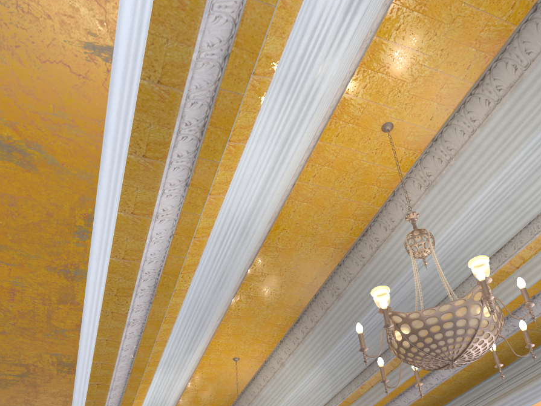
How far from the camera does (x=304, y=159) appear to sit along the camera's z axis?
4338 millimetres

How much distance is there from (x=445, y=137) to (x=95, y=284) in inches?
116

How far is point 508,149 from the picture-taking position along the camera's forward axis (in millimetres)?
3976

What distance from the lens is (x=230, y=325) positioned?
6.28m

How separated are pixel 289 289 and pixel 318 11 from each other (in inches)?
132

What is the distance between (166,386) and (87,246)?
4405mm

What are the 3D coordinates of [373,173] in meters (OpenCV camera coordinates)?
(0.88, -0.24, 4.65)

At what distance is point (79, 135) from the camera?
6.73 ft

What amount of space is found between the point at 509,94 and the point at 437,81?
50 centimetres

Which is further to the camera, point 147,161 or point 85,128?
point 147,161

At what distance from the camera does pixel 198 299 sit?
494 centimetres

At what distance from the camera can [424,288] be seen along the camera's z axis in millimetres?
5036

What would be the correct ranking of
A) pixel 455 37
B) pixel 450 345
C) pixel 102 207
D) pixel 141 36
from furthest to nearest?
pixel 455 37 → pixel 450 345 → pixel 102 207 → pixel 141 36

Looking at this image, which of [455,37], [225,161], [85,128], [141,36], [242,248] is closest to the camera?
[141,36]

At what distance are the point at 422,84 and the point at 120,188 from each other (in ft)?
8.39

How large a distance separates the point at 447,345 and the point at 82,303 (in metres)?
2.04

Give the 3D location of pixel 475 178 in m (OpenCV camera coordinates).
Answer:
(1.60, -0.19, 4.20)

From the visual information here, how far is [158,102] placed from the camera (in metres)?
2.64

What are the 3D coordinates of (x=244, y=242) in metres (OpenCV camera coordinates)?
(-0.22, 0.33, 4.42)

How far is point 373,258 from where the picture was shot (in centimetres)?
515

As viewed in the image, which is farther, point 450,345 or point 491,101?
point 491,101

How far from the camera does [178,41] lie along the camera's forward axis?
244 centimetres

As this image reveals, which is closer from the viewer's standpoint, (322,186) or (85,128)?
(85,128)
